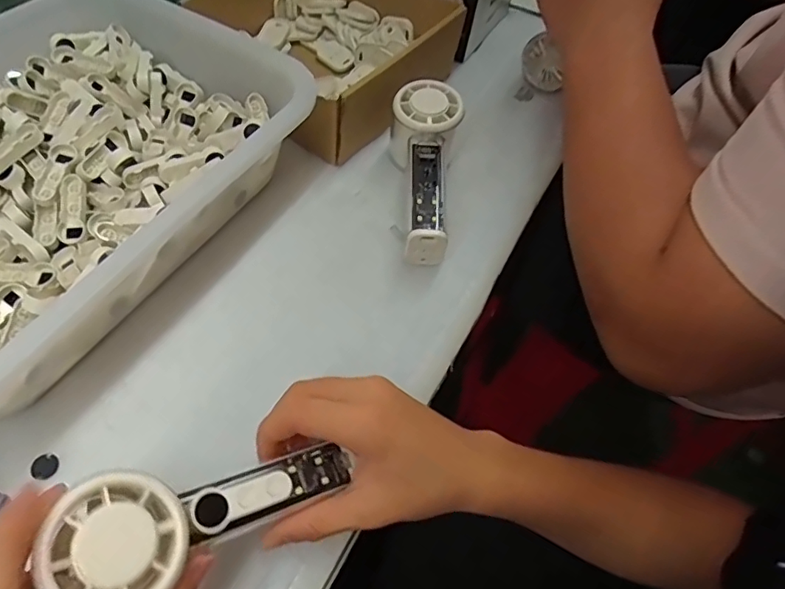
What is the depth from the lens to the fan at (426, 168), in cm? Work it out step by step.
Edges: (429, 78), (419, 265)
True size across the view: about 15.0 cm
Size in the image = sqrt((429 - 419)^2 + (265 - 78)^2) = 187 px
Focal length: about 530 px
Depth = focal length * true size / size in the image = 530 * 15.0 / 187 = 42.5 cm
